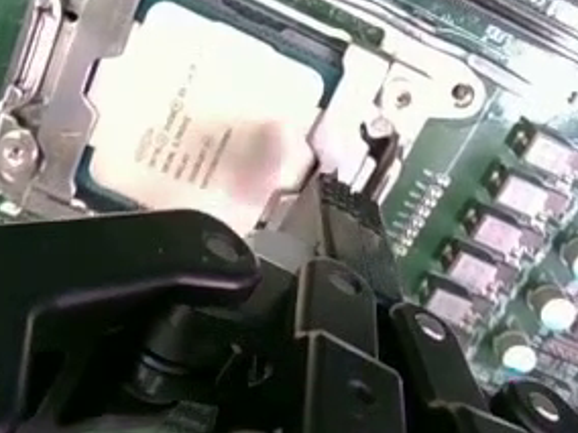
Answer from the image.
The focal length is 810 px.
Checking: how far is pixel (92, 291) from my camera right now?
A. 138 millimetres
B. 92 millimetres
B.

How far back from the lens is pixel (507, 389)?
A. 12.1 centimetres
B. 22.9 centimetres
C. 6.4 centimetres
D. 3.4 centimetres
A.

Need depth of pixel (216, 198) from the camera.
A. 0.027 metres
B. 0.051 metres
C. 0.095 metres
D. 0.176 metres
D.

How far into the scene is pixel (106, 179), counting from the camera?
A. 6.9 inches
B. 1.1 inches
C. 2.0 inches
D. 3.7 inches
A.

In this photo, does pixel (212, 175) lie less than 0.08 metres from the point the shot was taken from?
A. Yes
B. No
B.

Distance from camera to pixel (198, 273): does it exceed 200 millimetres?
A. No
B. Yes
A.

